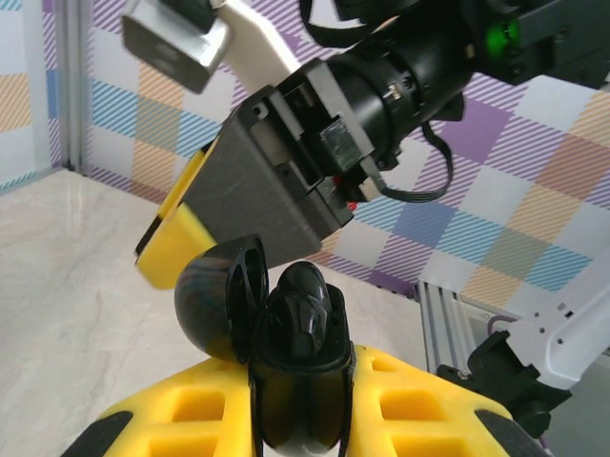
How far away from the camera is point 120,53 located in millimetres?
656

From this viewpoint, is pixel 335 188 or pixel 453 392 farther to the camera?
pixel 335 188

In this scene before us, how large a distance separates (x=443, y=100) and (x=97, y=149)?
743 mm

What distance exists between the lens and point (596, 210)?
618 mm

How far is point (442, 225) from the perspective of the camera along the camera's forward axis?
681mm

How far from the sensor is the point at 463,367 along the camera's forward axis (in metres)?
0.567

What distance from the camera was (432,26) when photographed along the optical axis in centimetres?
18.9

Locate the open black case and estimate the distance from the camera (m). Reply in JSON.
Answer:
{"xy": [300, 366], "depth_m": 0.066}

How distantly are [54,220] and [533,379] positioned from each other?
0.663 metres

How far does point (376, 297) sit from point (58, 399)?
0.471 metres

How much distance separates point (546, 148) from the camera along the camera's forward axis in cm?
59.0

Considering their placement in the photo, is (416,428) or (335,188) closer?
(416,428)

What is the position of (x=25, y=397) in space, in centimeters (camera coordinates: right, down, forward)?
(-26.2, 16.1, 35.4)

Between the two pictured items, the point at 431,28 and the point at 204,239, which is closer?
the point at 204,239

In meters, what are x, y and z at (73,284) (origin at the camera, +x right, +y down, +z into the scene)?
(-0.294, 0.071, 0.483)

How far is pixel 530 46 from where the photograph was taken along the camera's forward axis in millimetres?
175

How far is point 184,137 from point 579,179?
2.251 feet

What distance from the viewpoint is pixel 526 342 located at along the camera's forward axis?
0.372m
